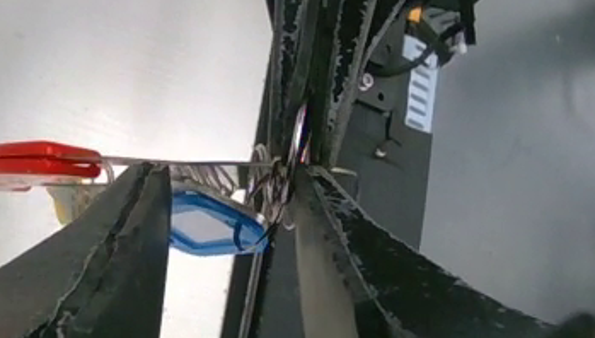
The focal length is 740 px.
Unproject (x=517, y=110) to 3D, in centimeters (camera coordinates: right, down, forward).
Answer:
(19.2, -5.3, 66.7)

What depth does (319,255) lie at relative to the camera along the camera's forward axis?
0.10m

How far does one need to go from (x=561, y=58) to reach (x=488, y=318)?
2.255ft

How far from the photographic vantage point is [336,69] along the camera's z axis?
138 millimetres

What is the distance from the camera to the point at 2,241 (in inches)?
15.81

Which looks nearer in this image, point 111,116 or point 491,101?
point 111,116

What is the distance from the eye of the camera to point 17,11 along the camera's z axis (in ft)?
1.36

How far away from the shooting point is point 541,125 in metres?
0.68

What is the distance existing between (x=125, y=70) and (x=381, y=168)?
21.2 centimetres

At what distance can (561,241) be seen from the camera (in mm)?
683

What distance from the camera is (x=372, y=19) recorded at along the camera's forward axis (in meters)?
0.15

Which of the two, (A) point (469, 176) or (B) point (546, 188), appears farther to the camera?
(B) point (546, 188)

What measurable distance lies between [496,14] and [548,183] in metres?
0.16

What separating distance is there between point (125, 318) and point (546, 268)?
2.058ft

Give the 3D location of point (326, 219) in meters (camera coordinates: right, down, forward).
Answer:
(0.004, 0.007, 0.110)

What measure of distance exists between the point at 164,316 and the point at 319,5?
352 millimetres

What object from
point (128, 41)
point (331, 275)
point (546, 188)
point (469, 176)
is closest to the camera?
point (331, 275)

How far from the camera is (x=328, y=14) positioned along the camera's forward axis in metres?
0.14

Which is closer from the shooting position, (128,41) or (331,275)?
(331,275)

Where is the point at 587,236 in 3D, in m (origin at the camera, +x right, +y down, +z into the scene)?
(0.262, 0.059, 0.706)

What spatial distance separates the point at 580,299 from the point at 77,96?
0.48 m

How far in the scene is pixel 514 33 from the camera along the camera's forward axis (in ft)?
2.22

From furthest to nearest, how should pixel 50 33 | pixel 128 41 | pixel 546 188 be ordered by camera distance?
pixel 546 188 > pixel 128 41 > pixel 50 33
